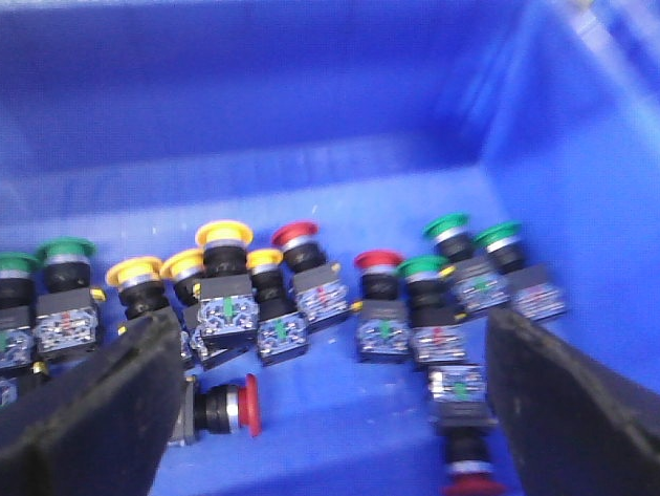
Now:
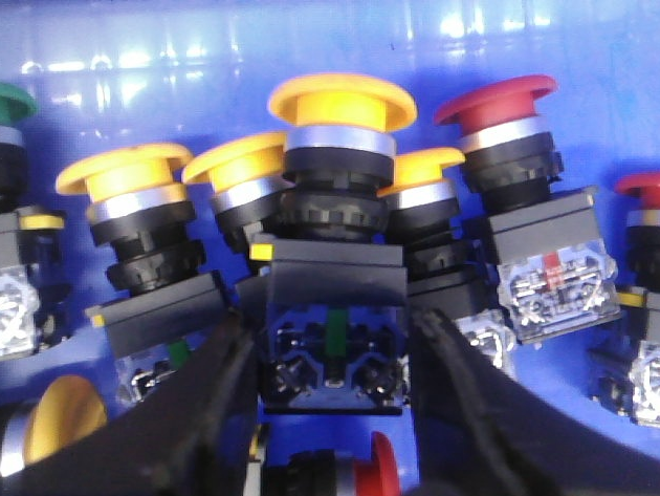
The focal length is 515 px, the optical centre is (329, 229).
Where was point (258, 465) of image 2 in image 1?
[192, 384]
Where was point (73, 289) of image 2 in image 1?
[106, 330]
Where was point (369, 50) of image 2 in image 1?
[243, 219]
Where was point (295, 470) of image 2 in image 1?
[210, 390]
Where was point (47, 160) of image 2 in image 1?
[100, 273]
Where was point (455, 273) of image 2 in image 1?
[278, 298]
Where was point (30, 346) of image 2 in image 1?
[93, 341]
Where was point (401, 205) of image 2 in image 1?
[253, 273]
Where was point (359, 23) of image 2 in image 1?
[239, 209]
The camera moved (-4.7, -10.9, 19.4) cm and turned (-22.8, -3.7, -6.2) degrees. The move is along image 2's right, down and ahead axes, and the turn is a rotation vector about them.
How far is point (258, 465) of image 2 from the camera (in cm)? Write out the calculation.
In image 1: (192, 384)
Lens distortion: small
With the camera's turn undone = (192, 384) rotated by (22.8, 3.7, 6.2) degrees = (227, 161)
Shift in y = 161 - 465 = -304 px
Pixels from centre = 161 - 229 = -68 px
Depth = (focal length * move down - pixels from centre * move ahead) / shift = (515 * (-10.9) - (-68) * 19.4) / (-304) = (-5613.5 - (-1319.2)) / (-304) = -4294.3 / (-304) = 14.1 cm
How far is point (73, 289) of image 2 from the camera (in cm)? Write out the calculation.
In image 1: (106, 330)
Lens distortion: small
With the camera's turn undone = (106, 330) rotated by (22.8, 3.7, 6.2) degrees = (144, 100)
Shift in y = 100 - 289 = -189 px
Pixels from centre = 100 - 229 = -129 px
Depth = (focal length * move down - pixels from centre * move ahead) / shift = (515 * (-10.9) - (-129) * 19.4) / (-189) = (-5613.5 - (-2502.6)) / (-189) = -3110.9 / (-189) = 16.5 cm
